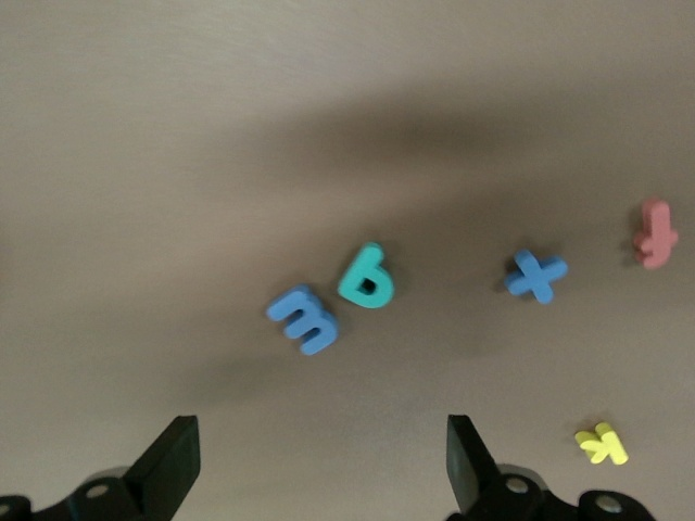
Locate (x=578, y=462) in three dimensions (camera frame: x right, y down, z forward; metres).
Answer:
(0.149, 0.130, 0.273)

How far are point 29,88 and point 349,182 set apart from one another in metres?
0.14

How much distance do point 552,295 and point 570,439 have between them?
0.368 feet

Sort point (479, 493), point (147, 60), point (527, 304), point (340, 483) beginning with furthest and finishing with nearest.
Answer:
1. point (340, 483)
2. point (527, 304)
3. point (147, 60)
4. point (479, 493)

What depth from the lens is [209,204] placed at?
0.655ft

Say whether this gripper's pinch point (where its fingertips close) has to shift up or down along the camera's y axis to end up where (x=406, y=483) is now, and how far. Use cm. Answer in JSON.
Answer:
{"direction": "down", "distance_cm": 8.4}

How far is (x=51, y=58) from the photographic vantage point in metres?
0.17

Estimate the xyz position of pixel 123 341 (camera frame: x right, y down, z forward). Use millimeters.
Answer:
(-126, 42, 232)

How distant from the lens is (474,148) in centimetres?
19.0

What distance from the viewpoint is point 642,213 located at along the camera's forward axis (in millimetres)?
202

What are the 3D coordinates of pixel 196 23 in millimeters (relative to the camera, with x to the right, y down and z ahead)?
(-62, -98, 168)

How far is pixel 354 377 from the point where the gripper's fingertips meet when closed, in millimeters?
79

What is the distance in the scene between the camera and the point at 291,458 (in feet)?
0.88

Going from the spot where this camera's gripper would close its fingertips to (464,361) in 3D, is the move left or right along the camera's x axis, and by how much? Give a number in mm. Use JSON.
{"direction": "right", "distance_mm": 75}

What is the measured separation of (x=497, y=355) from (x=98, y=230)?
22.0 centimetres

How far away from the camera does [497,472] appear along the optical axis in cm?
11.4

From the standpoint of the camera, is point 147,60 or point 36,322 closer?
point 147,60

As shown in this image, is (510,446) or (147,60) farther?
(510,446)

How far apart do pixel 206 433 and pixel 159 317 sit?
3.35 inches

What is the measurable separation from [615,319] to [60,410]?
326mm

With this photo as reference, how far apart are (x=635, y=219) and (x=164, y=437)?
22.4cm

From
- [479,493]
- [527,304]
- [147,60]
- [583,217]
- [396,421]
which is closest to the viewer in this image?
[479,493]

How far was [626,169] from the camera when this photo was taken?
0.19 metres

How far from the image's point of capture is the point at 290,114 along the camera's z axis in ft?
0.60

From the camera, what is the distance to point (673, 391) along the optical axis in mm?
248

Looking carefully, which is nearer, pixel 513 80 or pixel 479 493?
pixel 479 493

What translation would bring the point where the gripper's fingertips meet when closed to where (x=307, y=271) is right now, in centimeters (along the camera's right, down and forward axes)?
(-1.2, -5.9, 5.1)
